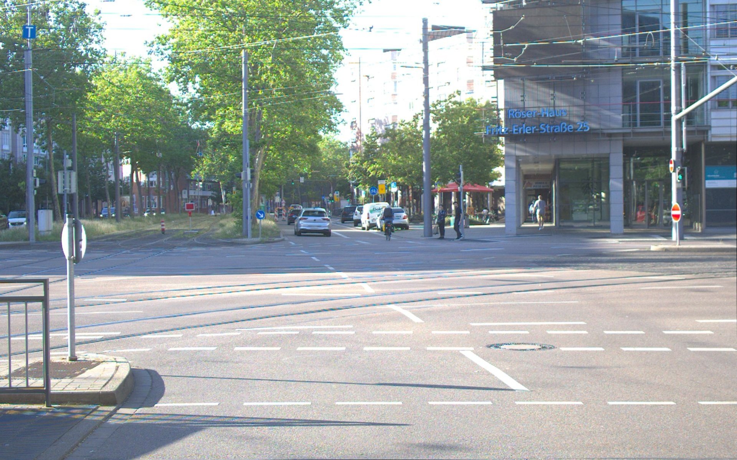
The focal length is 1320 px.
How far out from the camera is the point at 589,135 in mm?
63263

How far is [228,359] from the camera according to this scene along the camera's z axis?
13373 millimetres

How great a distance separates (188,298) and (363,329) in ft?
22.7

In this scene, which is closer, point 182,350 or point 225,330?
point 182,350

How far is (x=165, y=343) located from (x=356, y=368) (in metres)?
3.58

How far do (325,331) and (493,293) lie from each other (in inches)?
290

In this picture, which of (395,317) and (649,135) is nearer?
(395,317)

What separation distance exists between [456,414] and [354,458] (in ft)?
6.05

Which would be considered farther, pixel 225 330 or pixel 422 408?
pixel 225 330

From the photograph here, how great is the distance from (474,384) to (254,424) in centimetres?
280

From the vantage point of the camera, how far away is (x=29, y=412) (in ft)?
32.3

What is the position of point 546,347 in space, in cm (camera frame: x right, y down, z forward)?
(201, 135, 1468)

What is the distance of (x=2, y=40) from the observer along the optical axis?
70.3 m

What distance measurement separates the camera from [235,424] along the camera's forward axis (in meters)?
9.28

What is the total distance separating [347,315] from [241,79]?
50.0m

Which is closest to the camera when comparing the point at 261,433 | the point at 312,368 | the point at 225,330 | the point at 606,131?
the point at 261,433

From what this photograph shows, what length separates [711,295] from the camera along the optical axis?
2172cm

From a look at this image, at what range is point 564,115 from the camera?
204 feet

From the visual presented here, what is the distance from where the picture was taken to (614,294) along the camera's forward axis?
22.2 m

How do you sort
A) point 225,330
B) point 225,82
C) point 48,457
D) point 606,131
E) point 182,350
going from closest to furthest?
point 48,457, point 182,350, point 225,330, point 606,131, point 225,82

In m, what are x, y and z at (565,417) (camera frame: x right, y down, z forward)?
(1.47, 1.41, 9.68)

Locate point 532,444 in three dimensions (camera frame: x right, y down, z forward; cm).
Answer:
(109, 142, 862)

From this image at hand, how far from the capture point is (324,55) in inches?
3004
